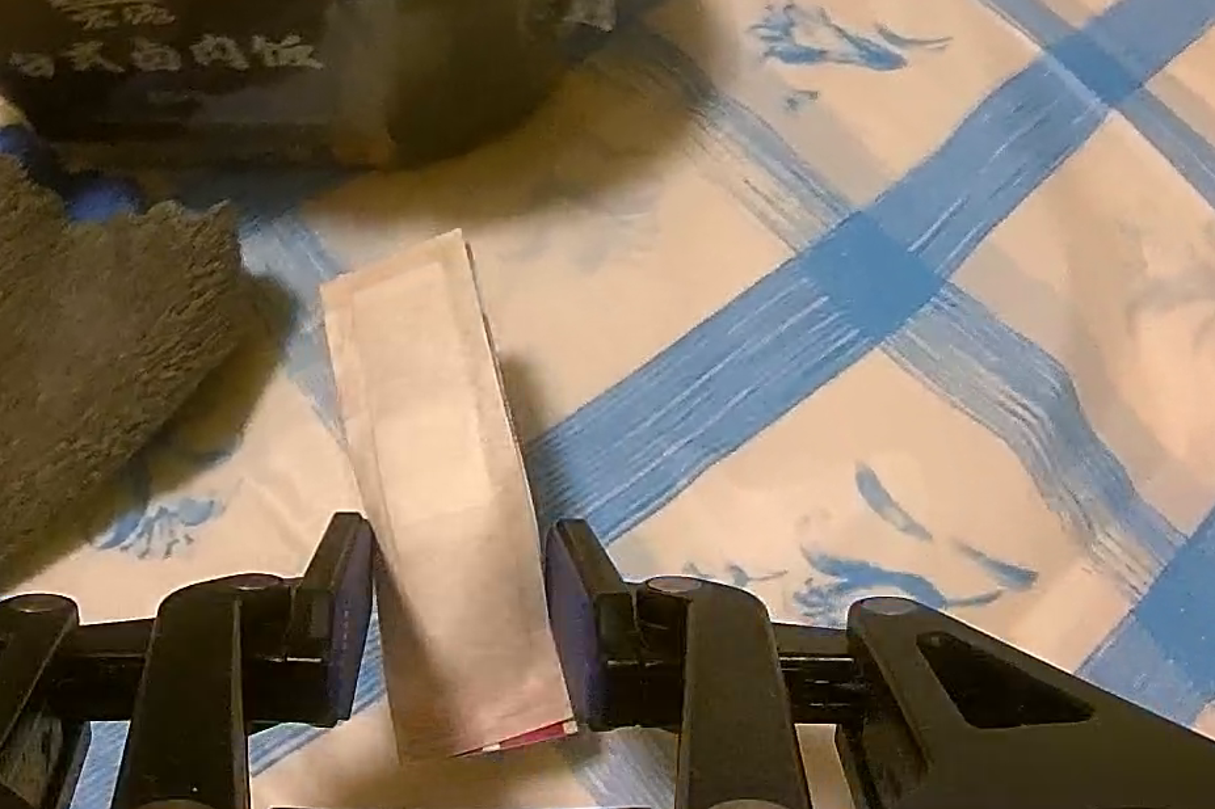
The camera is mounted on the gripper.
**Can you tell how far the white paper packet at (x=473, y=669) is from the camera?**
About 14.0 cm from the camera.

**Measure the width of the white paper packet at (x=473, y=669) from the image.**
Roughly 2.6 cm.

